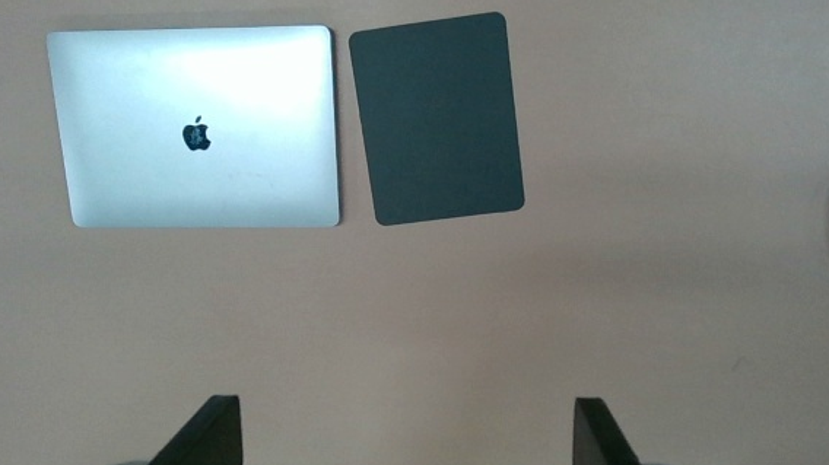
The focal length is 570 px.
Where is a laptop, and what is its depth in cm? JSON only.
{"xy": [193, 127], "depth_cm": 60.5}
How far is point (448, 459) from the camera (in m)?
0.67
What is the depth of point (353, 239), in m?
0.63
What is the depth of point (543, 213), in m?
0.61
